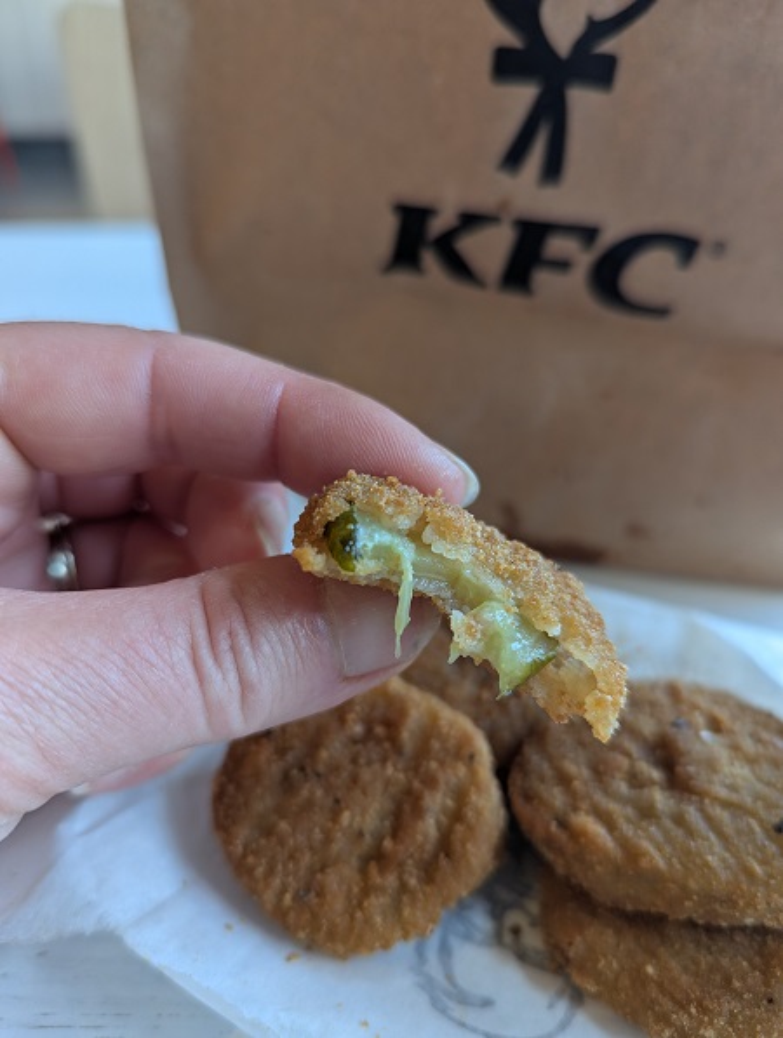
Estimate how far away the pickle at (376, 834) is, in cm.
13.0
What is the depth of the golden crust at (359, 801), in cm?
13.0
